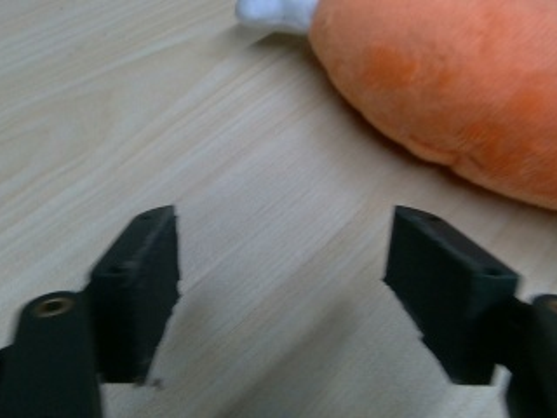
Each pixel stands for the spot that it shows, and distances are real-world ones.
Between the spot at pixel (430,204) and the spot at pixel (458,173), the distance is 0.6 inches.
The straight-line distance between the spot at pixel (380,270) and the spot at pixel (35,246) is 4.6 inches.
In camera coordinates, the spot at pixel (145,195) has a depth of 5.3 inches.
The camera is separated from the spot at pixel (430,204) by 5.7 inches.
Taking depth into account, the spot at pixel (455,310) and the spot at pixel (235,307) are 2.6 inches apart.
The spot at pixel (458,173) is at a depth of 5.5 inches.
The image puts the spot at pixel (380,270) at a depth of 5.1 inches.
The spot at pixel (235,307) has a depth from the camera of 4.7 inches.
